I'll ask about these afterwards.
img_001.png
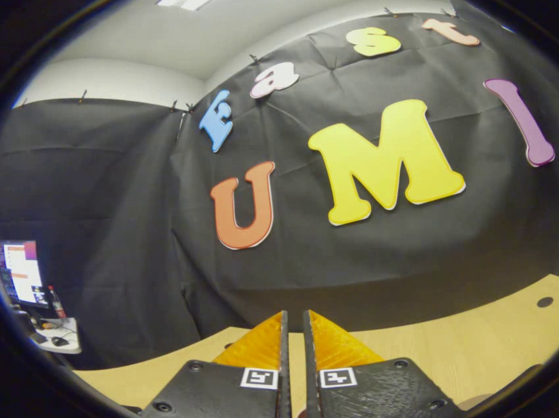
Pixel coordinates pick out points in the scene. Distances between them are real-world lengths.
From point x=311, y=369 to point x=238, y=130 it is 35.6 inches.
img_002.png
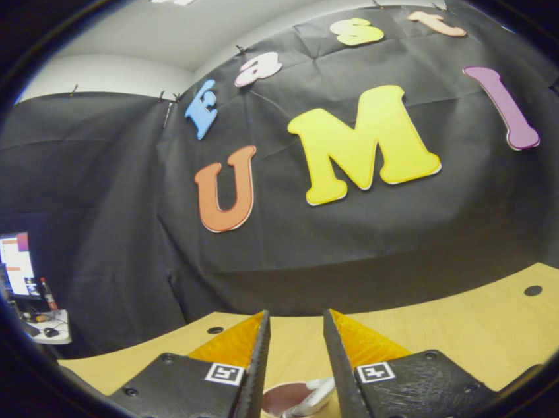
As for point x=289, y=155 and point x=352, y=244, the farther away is point x=289, y=155.
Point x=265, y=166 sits 25.9 inches from the camera.
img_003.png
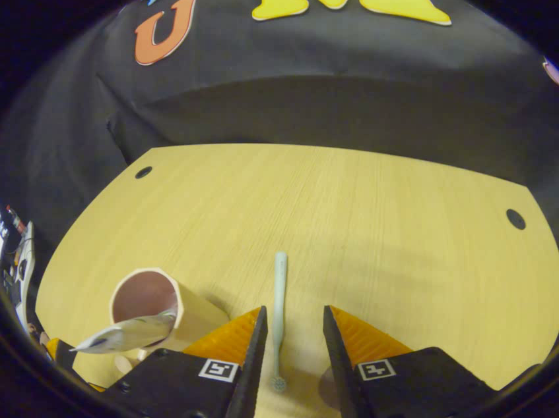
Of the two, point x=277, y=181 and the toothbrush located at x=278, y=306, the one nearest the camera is the toothbrush located at x=278, y=306.
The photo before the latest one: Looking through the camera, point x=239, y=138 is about 29.1 inches away.
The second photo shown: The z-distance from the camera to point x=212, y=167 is 31.5 inches.
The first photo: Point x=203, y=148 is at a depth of 37.9 inches.
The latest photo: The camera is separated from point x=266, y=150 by 17.4 inches.
